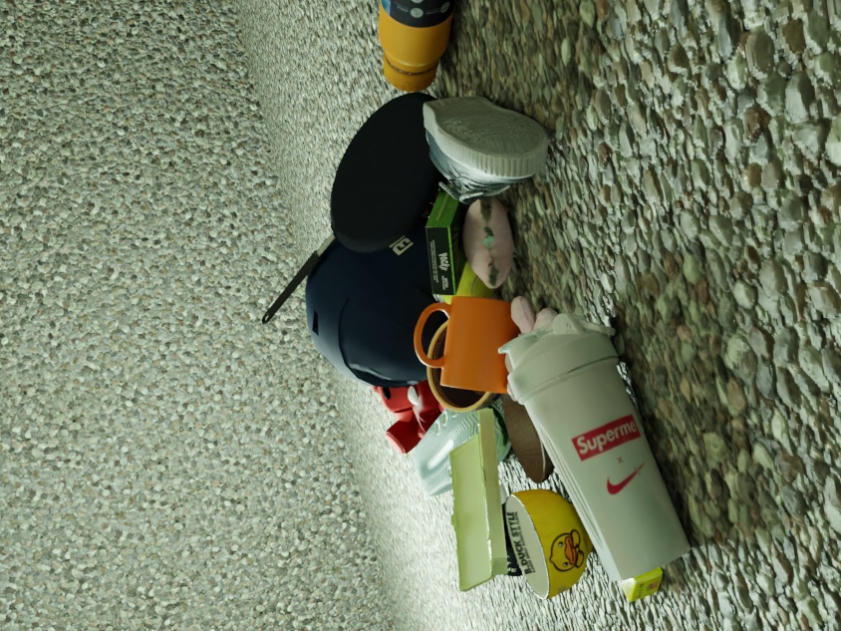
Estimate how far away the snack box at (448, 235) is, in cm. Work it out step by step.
Opposite edges: (445, 191), (442, 295)
Physical size ≈ 11.3 cm
Apparent size = sqrt((445 - 442)^2 + (295 - 191)^2) = 104 px
Focal length ≈ 910 px
Distance = focal length * physical size / apparent size = 910 * 11.3 / 104 = 98.9 cm
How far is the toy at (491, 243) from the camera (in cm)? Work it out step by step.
Opposite edges: (479, 199), (497, 288)
Physical size ≈ 9.6 cm
Apparent size = sqrt((497 - 479)^2 + (288 - 199)^2) = 91 px
Distance = focal length * physical size / apparent size = 910 * 9.6 / 91 = 96.0 cm
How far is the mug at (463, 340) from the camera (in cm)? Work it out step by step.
Opposite edges: (413, 334), (518, 334)
Physical size ≈ 11.2 cm
Apparent size = 518 - 413 = 105 px
Distance = focal length * physical size / apparent size = 910 * 11.2 / 105 = 97.1 cm
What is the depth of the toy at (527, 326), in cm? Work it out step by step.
Opposite edges: (551, 308), (509, 395)
Physical size ≈ 9.9 cm
Apparent size = sqrt((551 - 509)^2 + (395 - 308)^2) = 97 px
Distance = focal length * physical size / apparent size = 910 * 9.9 / 97 = 92.9 cm
